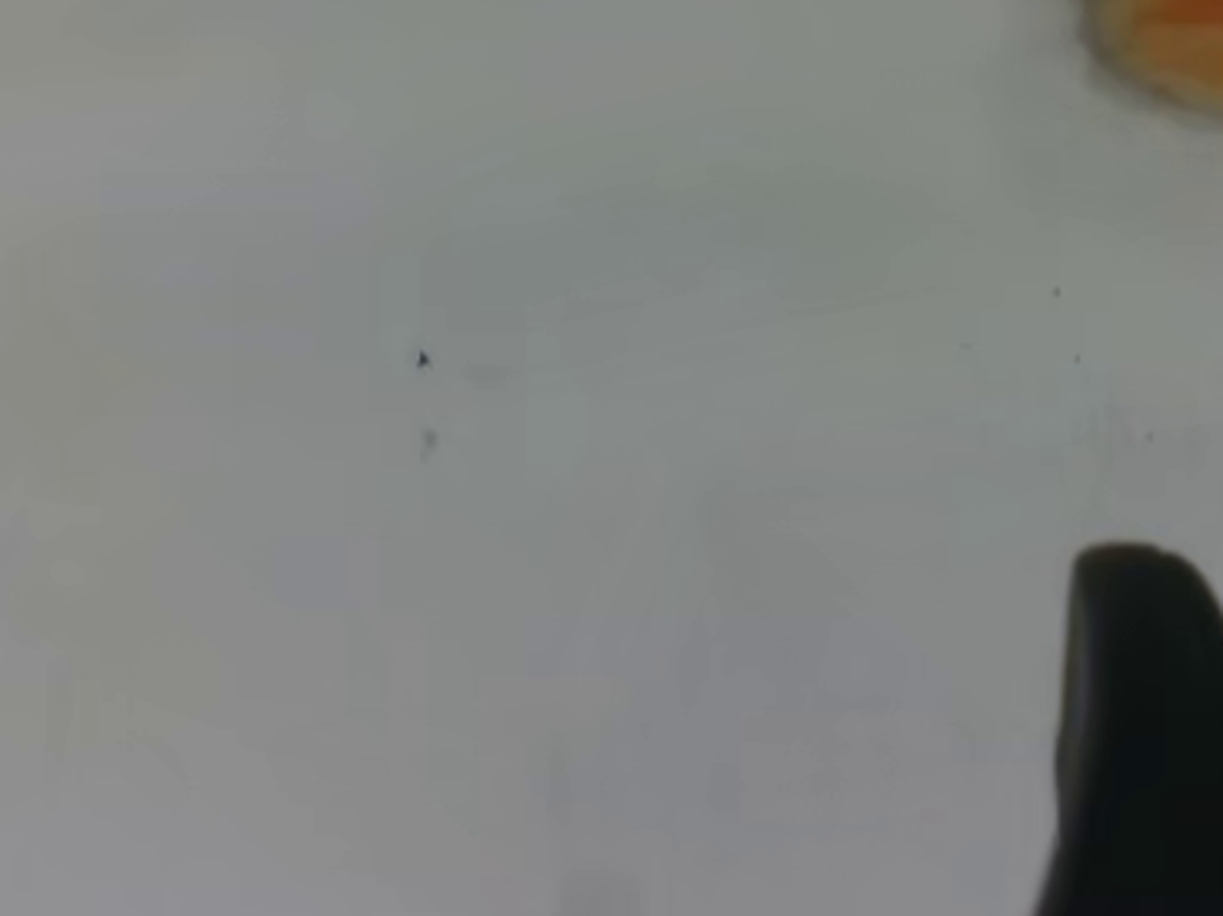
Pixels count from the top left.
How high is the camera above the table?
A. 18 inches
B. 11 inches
A
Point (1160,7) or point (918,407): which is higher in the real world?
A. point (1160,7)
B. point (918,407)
A
